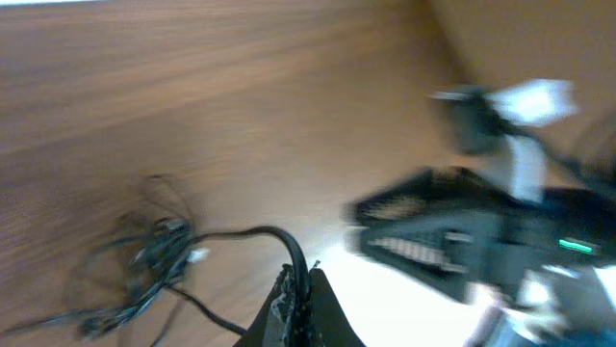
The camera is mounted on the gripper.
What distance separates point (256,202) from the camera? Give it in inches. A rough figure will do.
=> 16 in
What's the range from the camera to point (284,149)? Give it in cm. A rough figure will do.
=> 46 cm
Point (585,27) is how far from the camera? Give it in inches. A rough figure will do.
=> 25 in
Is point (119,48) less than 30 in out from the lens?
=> Yep
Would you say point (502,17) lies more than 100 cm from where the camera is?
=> Nope
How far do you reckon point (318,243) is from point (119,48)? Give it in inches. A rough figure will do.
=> 14 in
